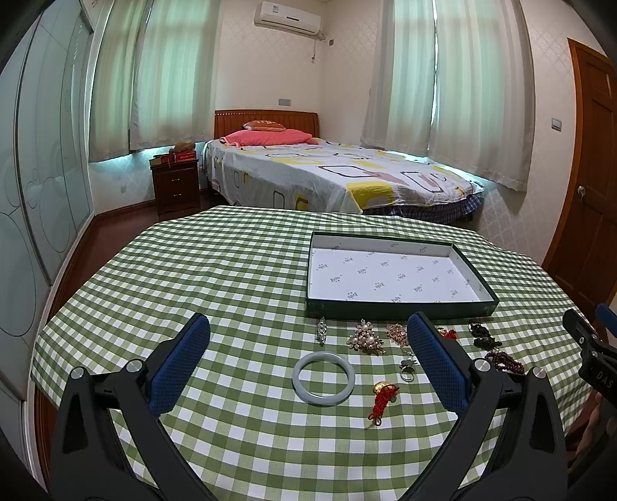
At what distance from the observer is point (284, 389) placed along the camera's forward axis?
0.222 meters

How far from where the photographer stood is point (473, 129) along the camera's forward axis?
1.289 meters

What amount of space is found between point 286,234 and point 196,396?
0.404 metres

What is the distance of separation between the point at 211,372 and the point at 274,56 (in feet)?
10.221

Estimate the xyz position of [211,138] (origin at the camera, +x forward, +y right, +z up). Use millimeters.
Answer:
(2105, -998, 1122)

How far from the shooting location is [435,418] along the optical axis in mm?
180

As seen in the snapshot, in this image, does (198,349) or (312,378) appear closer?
(198,349)

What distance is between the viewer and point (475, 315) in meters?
0.314

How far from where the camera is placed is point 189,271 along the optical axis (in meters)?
0.395

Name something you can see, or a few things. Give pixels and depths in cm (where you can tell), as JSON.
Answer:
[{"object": "jade bangle", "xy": [322, 378]}, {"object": "tray", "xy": [401, 310], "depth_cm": 30.7}]

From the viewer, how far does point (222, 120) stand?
2.140 m

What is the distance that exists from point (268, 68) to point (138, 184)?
1959mm

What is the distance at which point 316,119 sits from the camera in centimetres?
280.4

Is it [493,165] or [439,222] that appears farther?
[493,165]

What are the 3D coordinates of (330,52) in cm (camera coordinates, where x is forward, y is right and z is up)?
(226.4, 27.2, 250.4)

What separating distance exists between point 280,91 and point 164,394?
3.082 metres

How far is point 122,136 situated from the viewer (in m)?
1.517

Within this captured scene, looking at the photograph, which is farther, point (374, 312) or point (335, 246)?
point (335, 246)
